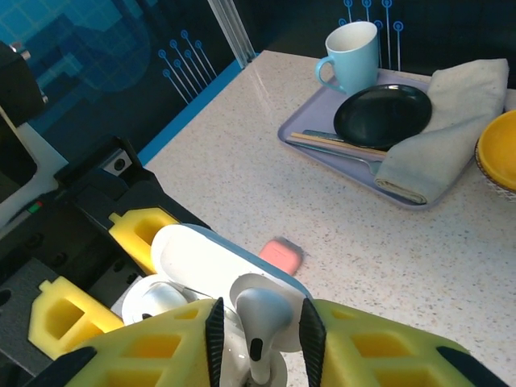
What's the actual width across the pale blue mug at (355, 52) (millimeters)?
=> About 91mm.
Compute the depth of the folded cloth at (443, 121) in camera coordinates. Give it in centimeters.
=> About 45.6cm.
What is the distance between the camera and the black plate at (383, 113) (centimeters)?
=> About 51.7cm.
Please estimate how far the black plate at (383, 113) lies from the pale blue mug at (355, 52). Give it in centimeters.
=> About 10.7cm.
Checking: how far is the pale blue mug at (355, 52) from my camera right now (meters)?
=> About 0.499m.
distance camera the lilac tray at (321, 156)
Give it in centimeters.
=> About 53.1cm.
